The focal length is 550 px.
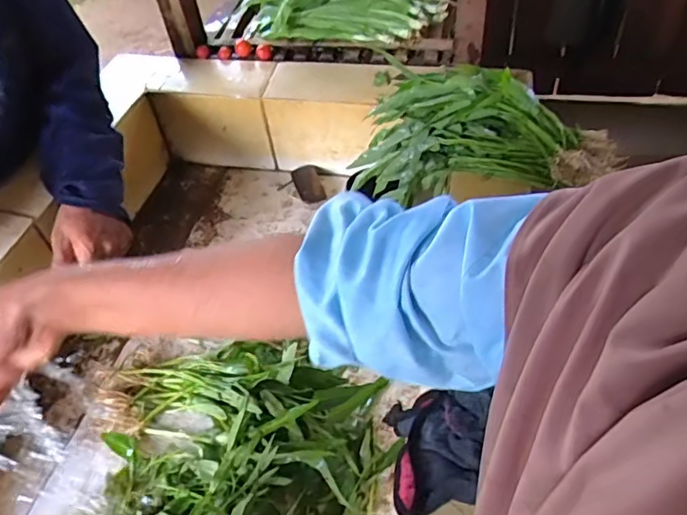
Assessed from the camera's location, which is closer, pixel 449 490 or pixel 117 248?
pixel 449 490

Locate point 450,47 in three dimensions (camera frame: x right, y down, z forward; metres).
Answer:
(0.161, -0.315, 0.826)

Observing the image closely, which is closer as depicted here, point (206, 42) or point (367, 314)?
point (367, 314)

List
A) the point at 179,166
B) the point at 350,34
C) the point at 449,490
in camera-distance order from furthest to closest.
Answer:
the point at 179,166
the point at 350,34
the point at 449,490

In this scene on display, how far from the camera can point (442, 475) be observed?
41.8 cm

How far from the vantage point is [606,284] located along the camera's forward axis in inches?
9.69

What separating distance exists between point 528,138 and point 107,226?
0.496 meters

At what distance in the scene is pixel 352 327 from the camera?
0.354m

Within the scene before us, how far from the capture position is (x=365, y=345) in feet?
1.180

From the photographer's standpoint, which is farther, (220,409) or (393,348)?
(220,409)

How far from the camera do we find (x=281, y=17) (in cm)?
86.2

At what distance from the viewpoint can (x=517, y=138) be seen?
62.6 centimetres

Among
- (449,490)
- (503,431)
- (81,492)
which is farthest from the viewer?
(81,492)

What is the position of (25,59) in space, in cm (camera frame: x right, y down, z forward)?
(-39.7, -24.7, 69.4)

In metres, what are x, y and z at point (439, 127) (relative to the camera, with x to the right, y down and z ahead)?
(0.114, -0.154, 0.654)

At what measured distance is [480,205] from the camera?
1.033 ft

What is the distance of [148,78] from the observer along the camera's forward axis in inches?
36.08

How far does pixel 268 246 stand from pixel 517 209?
0.558 feet

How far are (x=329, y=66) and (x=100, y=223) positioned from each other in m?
0.426

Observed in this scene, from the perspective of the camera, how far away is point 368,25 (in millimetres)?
837

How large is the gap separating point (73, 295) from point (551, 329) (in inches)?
11.96

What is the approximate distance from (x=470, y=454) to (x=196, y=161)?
71.9cm

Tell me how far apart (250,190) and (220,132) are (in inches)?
4.19
